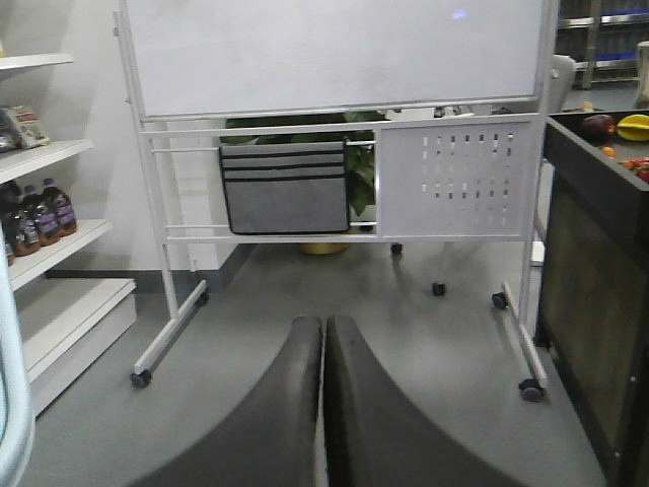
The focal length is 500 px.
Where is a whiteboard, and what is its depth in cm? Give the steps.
Location: (208, 56)
Edge pixels: (133, 57), (538, 57)
Span in pixels = 538 - 133 = 405 px
True span: about 115.5 cm
Distance from the camera = focal length * true span / span in pixels = 500 * 115.5 / 405 = 142.6 cm
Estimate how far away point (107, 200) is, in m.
2.100
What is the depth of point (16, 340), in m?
0.253
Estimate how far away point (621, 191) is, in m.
0.923
